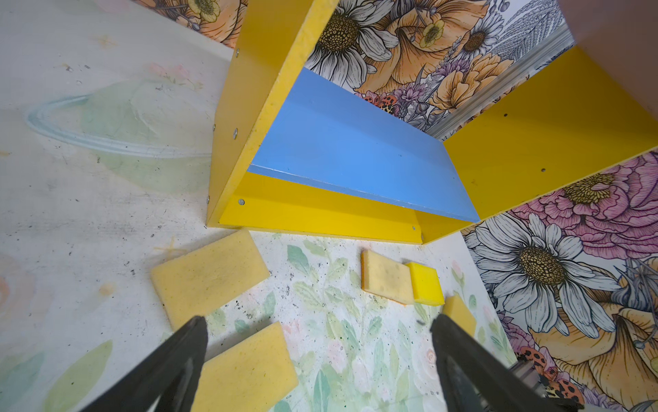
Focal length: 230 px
<question>Tell me the distance from the viewpoint to pixel [534, 302]. I need it in millimeters.</question>
<answer>647 mm</answer>
<question>How far back from the lens is pixel [330, 359]? I need it in millimeters.</question>
<answer>322 mm</answer>
<question>From where the camera sits, does pixel [407, 90] lie nearer than pixel [465, 40]? Reply YES or NO.</question>
<answer>NO</answer>
<question>Please tell me the depth of pixel [550, 117] as seen from the camera. I need it in millimeters.</question>
<answer>411 mm</answer>
<question>What distance is pixel [70, 21] from the camera at? I need it in millimeters.</question>
<answer>335 mm</answer>
<question>If you stretched a string from pixel [330, 359] straight to pixel [550, 117], how long would it be? I need it in millimeters.</question>
<answer>532 mm</answer>
